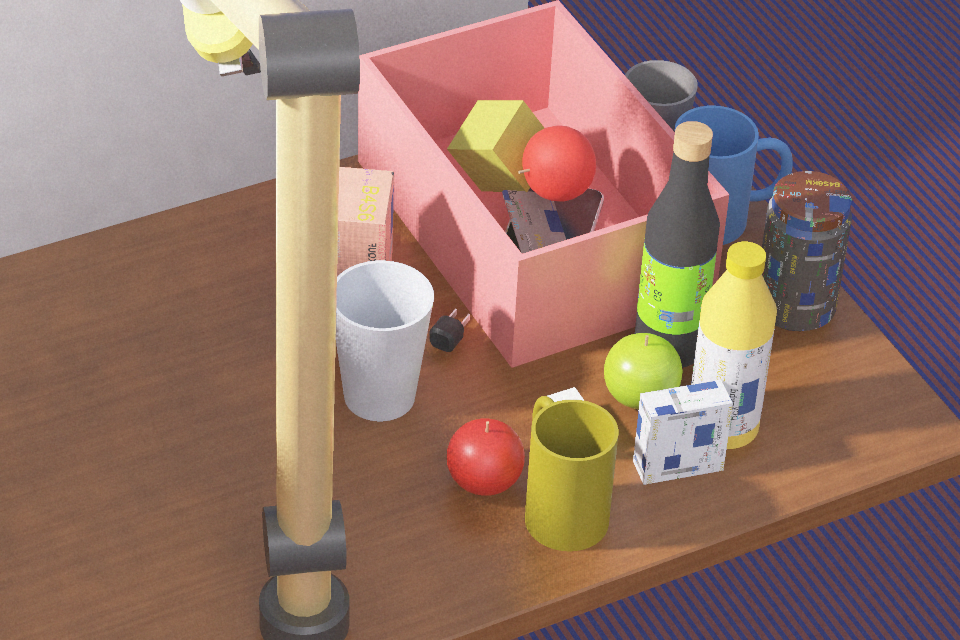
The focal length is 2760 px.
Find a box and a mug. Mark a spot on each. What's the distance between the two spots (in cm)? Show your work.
Box: pixel (682, 431), depth ≈ 219.6 cm
Mug: pixel (570, 473), depth ≈ 211.1 cm
Offset in the image plane ≈ 9.6 cm
Depth offset = 219.6 − 211.1 = 8.5 cm
Distance = √(offset in the image plane² + depth offset²) = √(9.6² + 8.5²) = 12.8 cm
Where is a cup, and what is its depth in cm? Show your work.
Location: (381, 336)
Opposite edges: (385, 261), (385, 420)
Size in pixels = 420 − 261 = 159 px
True size ≈ 13.1 cm
Depth = focal length × true size / size in pixels = 2760 × 13.1 / 159 = 227.4 cm
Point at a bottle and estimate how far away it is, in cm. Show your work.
Location: (738, 338)
Opposite edges: (697, 339), (770, 350)
Size in pixels = √((770 − 697)² + (350 − 339)²) = 74 px
True size ≈ 5.9 cm
Depth = focal length × true size / size in pixels = 2760 × 5.9 / 74 = 220.1 cm
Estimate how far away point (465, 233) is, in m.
2.33
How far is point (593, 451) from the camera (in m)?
2.18
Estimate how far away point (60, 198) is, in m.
2.74
